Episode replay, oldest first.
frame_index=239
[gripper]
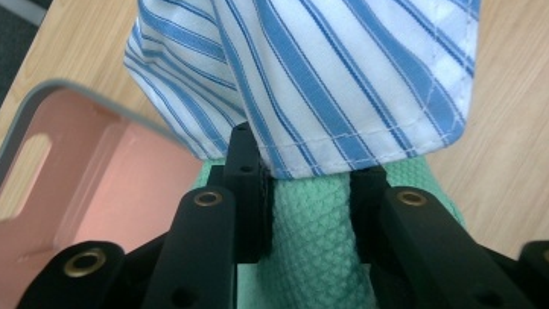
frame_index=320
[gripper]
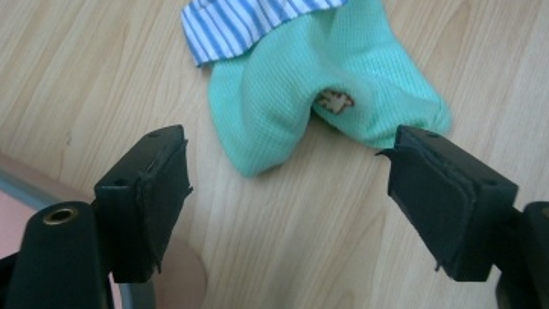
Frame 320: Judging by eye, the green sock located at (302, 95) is 16.9 centimeters from the camera.
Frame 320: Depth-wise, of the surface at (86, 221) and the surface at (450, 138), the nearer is the surface at (86, 221).
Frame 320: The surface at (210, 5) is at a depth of 22.9 centimeters.
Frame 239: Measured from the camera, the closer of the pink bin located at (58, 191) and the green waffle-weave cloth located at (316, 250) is the green waffle-weave cloth.
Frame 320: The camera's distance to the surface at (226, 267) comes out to 20.2 centimeters.
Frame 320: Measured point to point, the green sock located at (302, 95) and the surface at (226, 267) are 11.4 centimeters apart.
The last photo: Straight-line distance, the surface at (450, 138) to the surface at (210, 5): 17.9 centimeters.
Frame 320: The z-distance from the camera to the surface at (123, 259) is 7.6 centimeters.
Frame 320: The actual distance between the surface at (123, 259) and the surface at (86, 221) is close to 1.4 centimeters.
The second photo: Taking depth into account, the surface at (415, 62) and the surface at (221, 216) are 15.4 centimeters apart.
